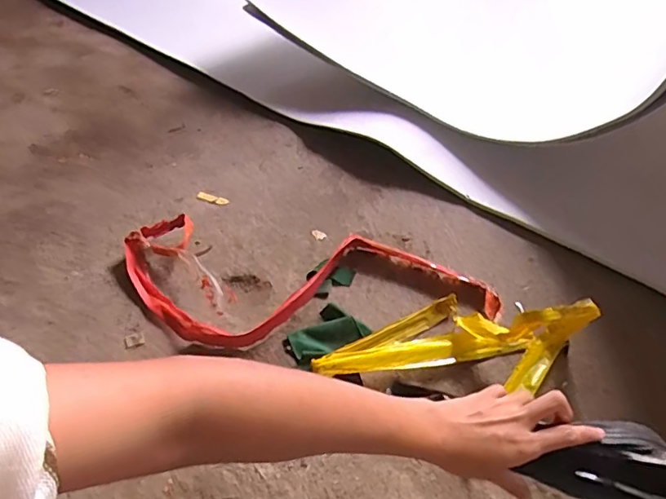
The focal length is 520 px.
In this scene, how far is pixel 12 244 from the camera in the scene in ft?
2.900

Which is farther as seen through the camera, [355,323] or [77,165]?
[77,165]

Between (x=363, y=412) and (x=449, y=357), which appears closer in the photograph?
(x=363, y=412)

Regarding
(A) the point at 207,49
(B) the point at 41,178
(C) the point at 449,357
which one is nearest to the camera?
(C) the point at 449,357

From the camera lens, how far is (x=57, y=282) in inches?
33.90

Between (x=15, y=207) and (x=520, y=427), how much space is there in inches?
36.53

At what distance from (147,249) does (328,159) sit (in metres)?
0.390

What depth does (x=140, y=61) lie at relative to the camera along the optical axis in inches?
51.12

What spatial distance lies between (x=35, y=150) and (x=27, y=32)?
1.499ft

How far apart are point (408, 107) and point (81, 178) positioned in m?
0.665

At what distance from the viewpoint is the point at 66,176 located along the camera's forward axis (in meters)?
1.008

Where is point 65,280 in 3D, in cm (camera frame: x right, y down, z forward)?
(-43.6, 5.1, 85.5)

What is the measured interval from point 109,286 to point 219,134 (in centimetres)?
41.2

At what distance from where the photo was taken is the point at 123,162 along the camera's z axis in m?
1.029

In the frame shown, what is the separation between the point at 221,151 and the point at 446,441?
0.810m

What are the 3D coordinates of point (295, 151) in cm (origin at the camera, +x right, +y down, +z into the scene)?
(-7.7, -19.9, 106.1)

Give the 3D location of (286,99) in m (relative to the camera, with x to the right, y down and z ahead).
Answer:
(-0.101, -0.323, 1.130)

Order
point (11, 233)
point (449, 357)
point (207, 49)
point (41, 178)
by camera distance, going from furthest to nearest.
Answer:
point (207, 49) → point (41, 178) → point (11, 233) → point (449, 357)

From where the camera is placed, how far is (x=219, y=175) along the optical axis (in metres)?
1.007

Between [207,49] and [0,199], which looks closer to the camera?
[0,199]

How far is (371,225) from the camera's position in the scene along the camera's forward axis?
0.927 m

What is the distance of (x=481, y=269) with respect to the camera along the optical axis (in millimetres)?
854

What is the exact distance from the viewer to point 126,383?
25.4 centimetres
